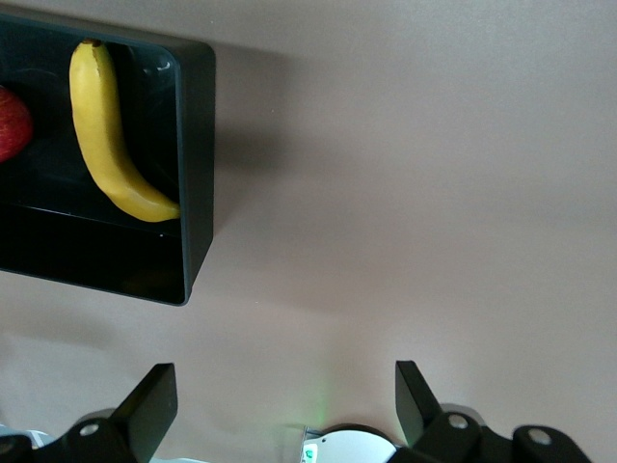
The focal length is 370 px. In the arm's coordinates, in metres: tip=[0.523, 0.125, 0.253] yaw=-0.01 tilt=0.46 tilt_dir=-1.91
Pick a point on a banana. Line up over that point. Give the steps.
Banana: at (94, 101)
Spot straight below the gripper: (335, 161)
Gap right in the picture ~ -0.219 m
Gap up in the picture ~ 0.064 m
Picture right, in the arm's axes = (cos(yaw), sin(yaw)) = (cos(-0.01), sin(-0.01)) = (1.000, -0.010)
Picture up, in the arm's axes = (-sin(yaw), cos(yaw)) = (0.010, 1.000)
Move = gap right * picture right + gap up * picture up = -0.219 * (1.000, -0.010) + 0.064 * (0.010, 1.000) = (-0.218, 0.066) m
New position = tip + move = (0.523, 0.125) + (-0.218, 0.066) = (0.305, 0.191) m
Distance to move = sqrt((-0.218)**2 + 0.066**2) = 0.228 m
Lined up already (within 0.02 m)? 0.228 >= 0.02, so no
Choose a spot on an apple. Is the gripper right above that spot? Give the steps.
Apple: at (15, 118)
Spot straight below the gripper: (335, 161)
Gap right in the picture ~ -0.309 m
Gap up in the picture ~ 0.047 m
Picture right, in the arm's axes = (cos(yaw), sin(yaw)) = (cos(-0.01), sin(-0.01)) = (1.000, -0.010)
Picture up, in the arm's axes = (-sin(yaw), cos(yaw)) = (0.010, 1.000)
Move = gap right * picture right + gap up * picture up = -0.309 * (1.000, -0.010) + 0.047 * (0.010, 1.000) = (-0.309, 0.050) m
New position = tip + move = (0.523, 0.125) + (-0.309, 0.050) = (0.214, 0.175) m
Distance to move = sqrt((-0.309)**2 + 0.050**2) = 0.313 m
Lined up (within 0.02 m)? 0.313 >= 0.02, so no
